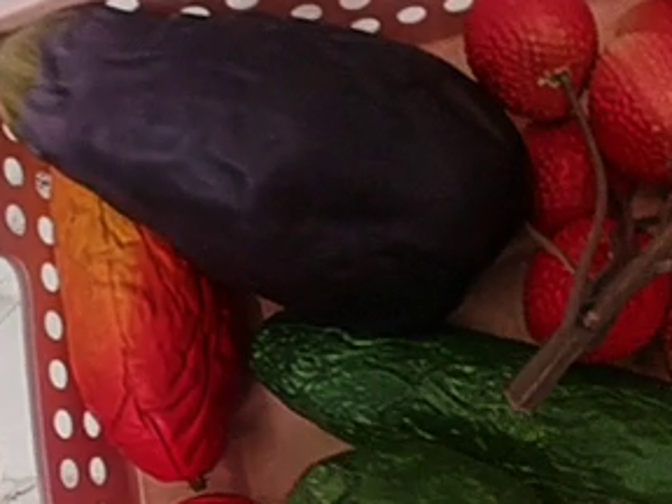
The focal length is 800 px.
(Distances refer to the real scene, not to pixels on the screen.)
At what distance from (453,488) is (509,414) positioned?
40mm

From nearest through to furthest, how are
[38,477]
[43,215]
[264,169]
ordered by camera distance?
1. [264,169]
2. [38,477]
3. [43,215]

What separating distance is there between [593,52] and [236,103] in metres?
0.096

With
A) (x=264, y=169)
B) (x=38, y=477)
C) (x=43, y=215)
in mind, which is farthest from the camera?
(x=43, y=215)

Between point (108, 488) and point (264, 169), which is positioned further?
point (108, 488)

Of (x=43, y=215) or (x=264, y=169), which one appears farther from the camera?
(x=43, y=215)

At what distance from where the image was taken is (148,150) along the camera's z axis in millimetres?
177

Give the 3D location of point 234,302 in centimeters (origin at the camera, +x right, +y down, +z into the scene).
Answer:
(-2.9, 1.4, 23.0)

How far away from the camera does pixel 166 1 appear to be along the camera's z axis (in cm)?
20.8

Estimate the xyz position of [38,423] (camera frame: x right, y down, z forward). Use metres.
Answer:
(-0.081, 0.049, 0.210)

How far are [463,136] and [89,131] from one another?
0.285 ft

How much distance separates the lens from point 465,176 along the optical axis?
0.598ft

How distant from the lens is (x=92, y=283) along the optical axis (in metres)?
0.211

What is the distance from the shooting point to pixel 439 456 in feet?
0.546

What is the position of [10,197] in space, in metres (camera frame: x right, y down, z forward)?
(-0.093, -0.015, 0.217)

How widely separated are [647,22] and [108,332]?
168mm

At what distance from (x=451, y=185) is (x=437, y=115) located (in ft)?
0.055

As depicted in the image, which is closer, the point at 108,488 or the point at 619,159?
the point at 619,159

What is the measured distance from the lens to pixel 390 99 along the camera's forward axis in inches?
7.13

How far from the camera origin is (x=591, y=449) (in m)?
0.187

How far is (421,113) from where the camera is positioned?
0.182 m

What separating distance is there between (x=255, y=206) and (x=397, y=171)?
3.2cm

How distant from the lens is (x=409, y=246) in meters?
0.182
